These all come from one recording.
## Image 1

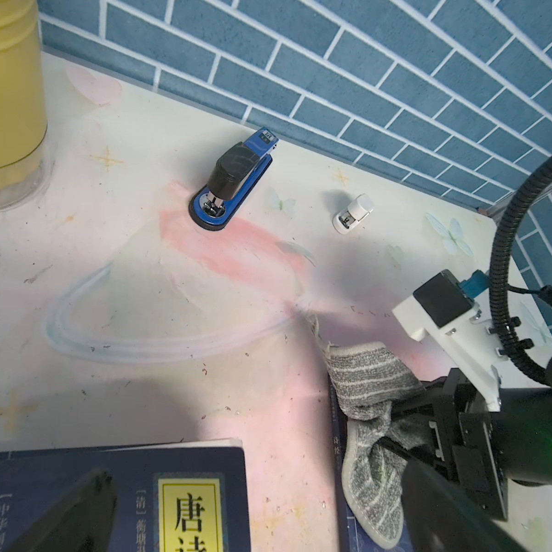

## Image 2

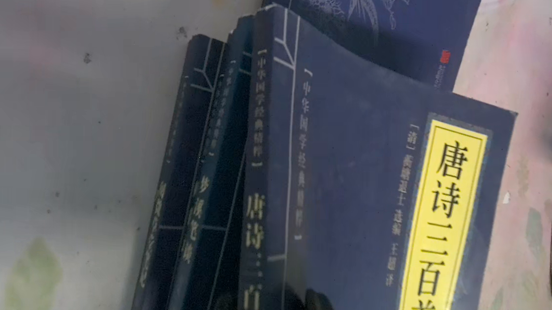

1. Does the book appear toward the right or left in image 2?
right
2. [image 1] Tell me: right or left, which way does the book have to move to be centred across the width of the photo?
right
